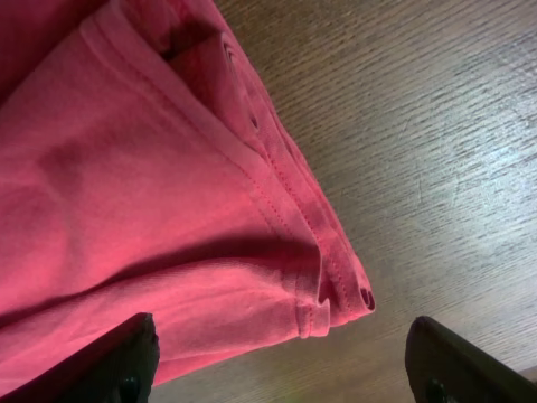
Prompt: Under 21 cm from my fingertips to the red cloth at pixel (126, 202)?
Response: yes

